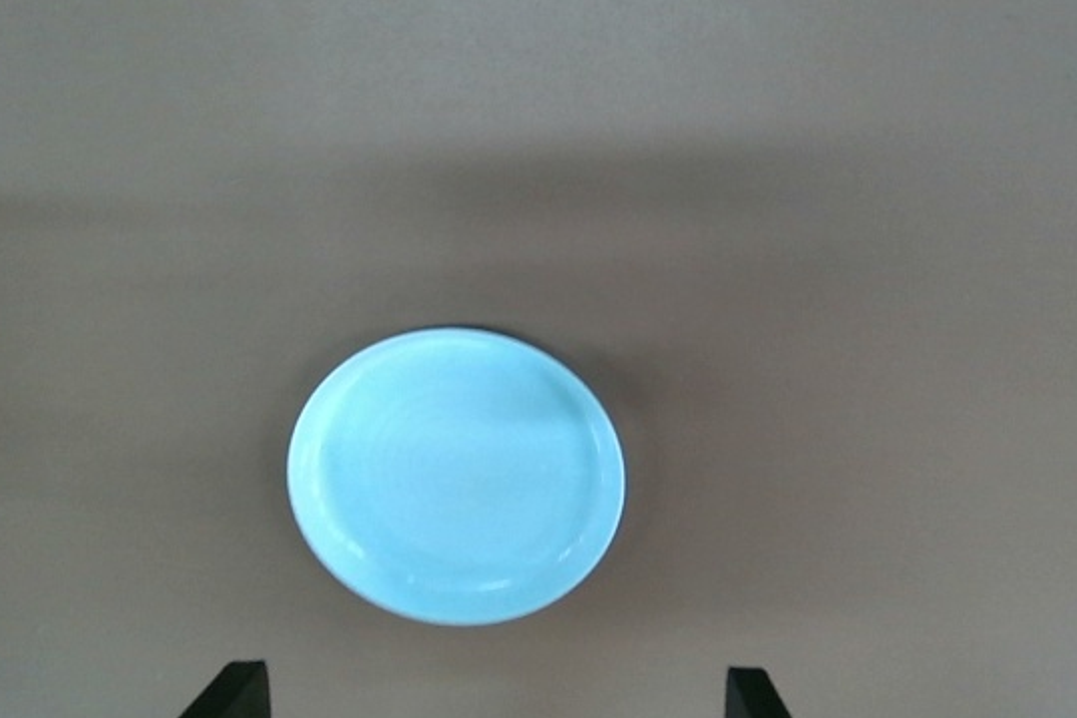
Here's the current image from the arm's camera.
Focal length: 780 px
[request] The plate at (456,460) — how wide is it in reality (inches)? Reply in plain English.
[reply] 7.4 inches, roughly.
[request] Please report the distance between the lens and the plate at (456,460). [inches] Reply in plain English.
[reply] 17.3 inches, roughly.
